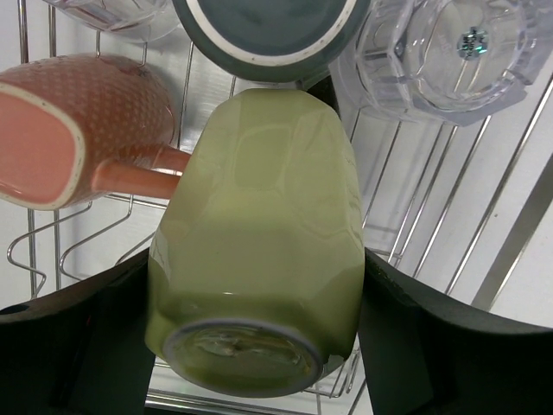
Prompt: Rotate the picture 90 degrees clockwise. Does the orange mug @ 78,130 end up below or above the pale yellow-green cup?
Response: above

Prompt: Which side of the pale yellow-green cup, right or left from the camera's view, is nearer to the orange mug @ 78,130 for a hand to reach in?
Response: left

